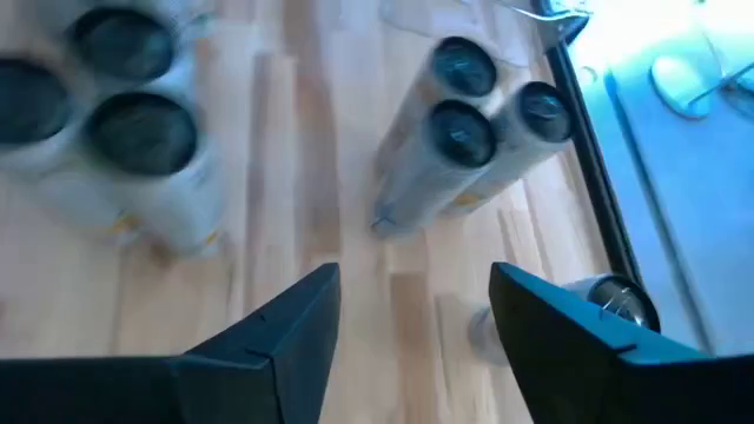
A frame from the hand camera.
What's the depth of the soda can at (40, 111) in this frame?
18.5 cm.
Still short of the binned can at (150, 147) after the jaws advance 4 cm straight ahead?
Yep.
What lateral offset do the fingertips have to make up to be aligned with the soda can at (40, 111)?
Left by 18.0 cm.
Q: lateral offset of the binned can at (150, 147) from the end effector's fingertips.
Left by 13.0 cm.
